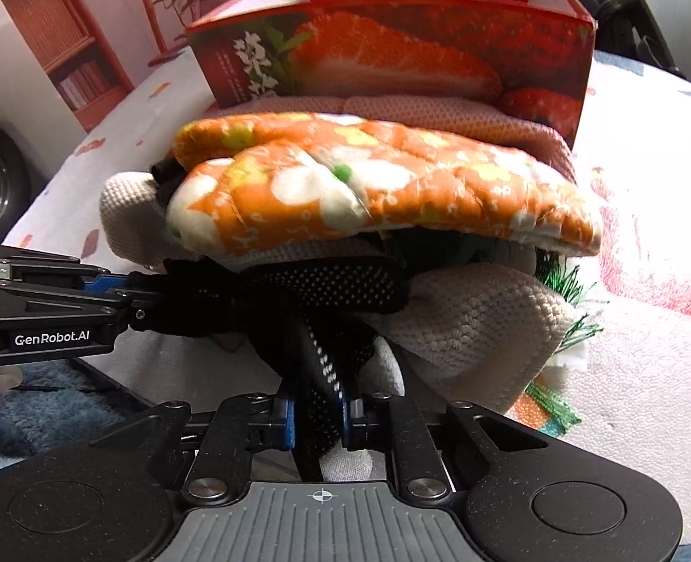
i need the depth for the spot at pixel (429, 178)
Answer in a sentence.
From the lens, the spot at pixel (429, 178) is about 12.2 cm away.
Distance from camera to the spot at pixel (43, 200): does it exceed 90 cm?
No.
How much deeper does the spot at pixel (17, 144) sit in the image than the spot at pixel (99, 470)? Answer in a sentence.
Along the optical axis, the spot at pixel (17, 144) is offset behind the spot at pixel (99, 470) by 91.8 cm.
Using depth, how far is the spot at pixel (162, 24) from the spot at pixel (17, 144)? Answer in a sentence.
From the spot at pixel (162, 24) to the spot at pixel (17, 144) it is 90.9 cm.
Which has the lower depth value, the spot at pixel (569, 199) or the spot at pixel (440, 266)? Answer in a sentence.
Of the two, the spot at pixel (569, 199) and the spot at pixel (440, 266), the one nearest the camera is the spot at pixel (569, 199).
depth of the spot at pixel (162, 24)
Answer in a sentence.
In this image, the depth of the spot at pixel (162, 24) is roughly 66.4 cm.
So how far is the spot at pixel (43, 200) from the spot at pixel (429, 178)? Answer in a sentence.
In the real scene, the spot at pixel (43, 200) and the spot at pixel (429, 178) are separated by 54.5 cm, point to point.
Say how far the spot at pixel (569, 199) is from the spot at pixel (440, 266). Answer in a sentence.
The real-world distance between the spot at pixel (569, 199) and the spot at pixel (440, 266) is approximately 6.4 cm.
